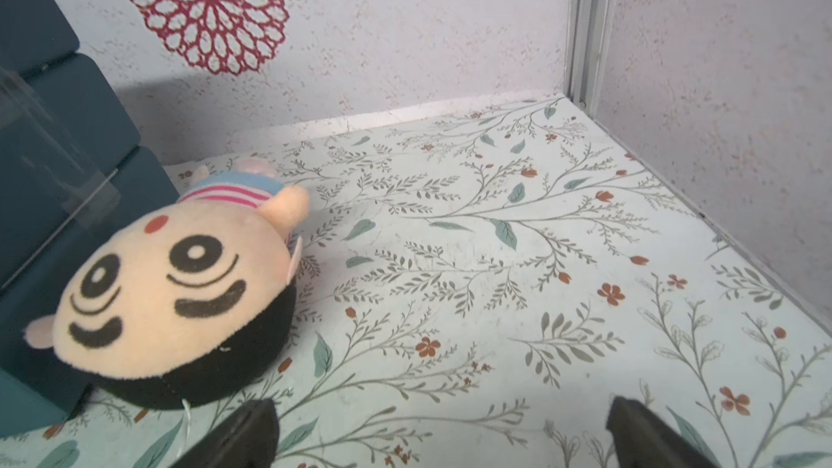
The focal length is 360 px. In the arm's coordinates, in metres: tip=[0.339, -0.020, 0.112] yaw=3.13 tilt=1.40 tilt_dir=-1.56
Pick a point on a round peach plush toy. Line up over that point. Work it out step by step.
Round peach plush toy: pixel (167, 304)
Going straight down, the gripper lands: below the picture
Offset right in the picture ≈ -0.138 m
Offset up in the picture ≈ 0.068 m
Picture right, in the arm's axes = (cos(yaw), sin(yaw)) = (cos(3.13), sin(3.13)) = (-1.000, 0.012)
Picture up, in the arm's axes = (-sin(yaw), cos(yaw)) = (-0.012, -1.000)
Move = offset right × picture right + offset up × picture up = -0.138 × (-1.000, 0.012) + 0.068 × (-0.012, -1.000) = (0.137, -0.070) m
New position = tip + move = (0.339, -0.020) + (0.137, -0.070) = (0.476, -0.090) m
Length of the move = √(0.137² + (-0.070)²) = 0.154 m
Lined up before the move (within 0.02 m)? 0.154 ≥ 0.02, so no
